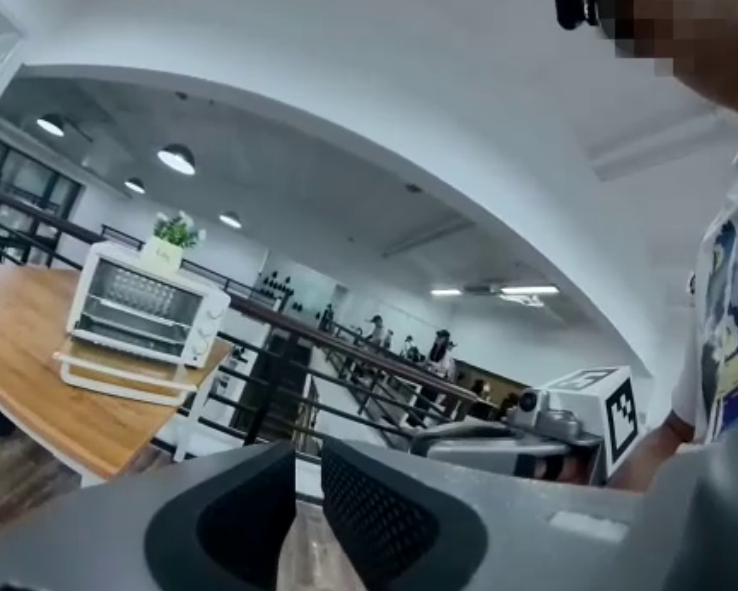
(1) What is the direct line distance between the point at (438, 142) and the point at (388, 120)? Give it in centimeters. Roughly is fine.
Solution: 37
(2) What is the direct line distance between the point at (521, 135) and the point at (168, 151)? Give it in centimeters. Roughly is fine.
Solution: 381
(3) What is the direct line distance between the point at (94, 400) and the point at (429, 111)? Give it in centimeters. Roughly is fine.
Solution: 224
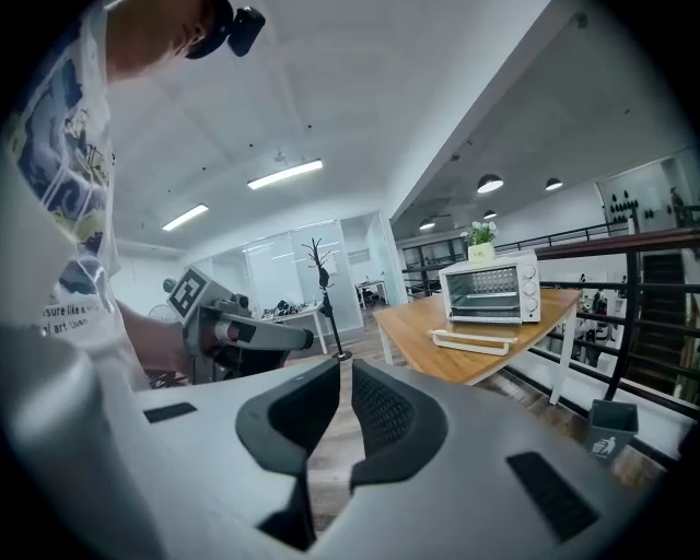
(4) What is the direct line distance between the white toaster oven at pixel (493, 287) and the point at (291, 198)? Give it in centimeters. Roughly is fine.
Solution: 398
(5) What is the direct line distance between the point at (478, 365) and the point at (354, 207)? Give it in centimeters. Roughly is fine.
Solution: 363
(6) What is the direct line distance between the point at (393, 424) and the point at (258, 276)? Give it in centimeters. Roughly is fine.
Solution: 406
